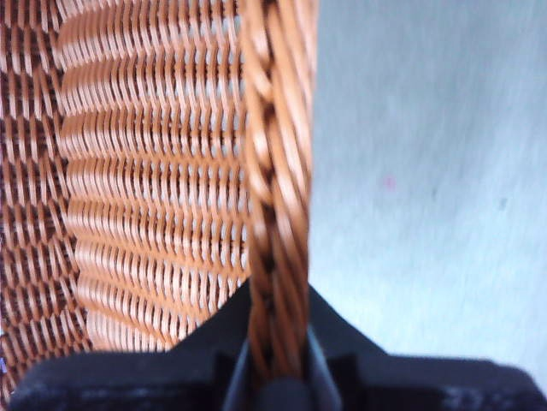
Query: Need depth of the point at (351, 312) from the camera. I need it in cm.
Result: 34.3cm, roughly.
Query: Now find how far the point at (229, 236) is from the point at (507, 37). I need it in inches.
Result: roughly 11.2in
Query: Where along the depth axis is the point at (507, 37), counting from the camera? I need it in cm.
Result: 30.9cm.
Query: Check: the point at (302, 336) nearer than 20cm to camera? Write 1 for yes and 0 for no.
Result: 1
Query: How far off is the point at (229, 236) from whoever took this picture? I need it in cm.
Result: Its depth is about 17.9cm.
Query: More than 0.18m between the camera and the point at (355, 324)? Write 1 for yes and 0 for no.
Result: 1
